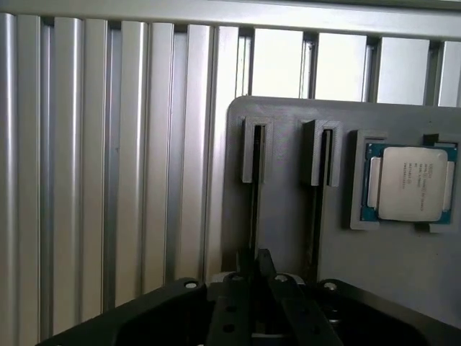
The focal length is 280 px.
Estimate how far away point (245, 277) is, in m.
0.114
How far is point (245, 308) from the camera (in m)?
0.087
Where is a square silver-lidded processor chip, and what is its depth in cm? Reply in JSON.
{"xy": [413, 172], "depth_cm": 15.8}
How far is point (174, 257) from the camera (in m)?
0.182
